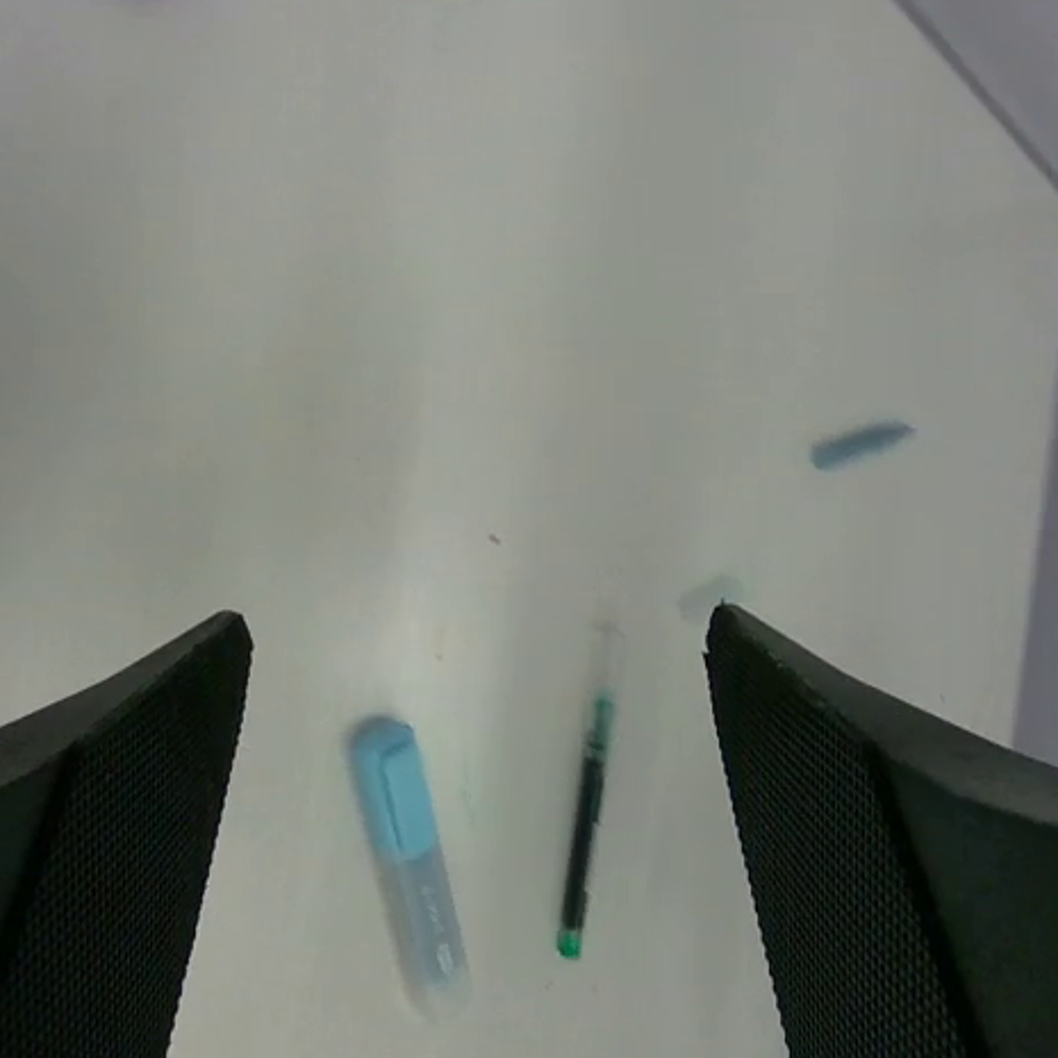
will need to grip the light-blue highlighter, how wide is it approximately 0.9 inches
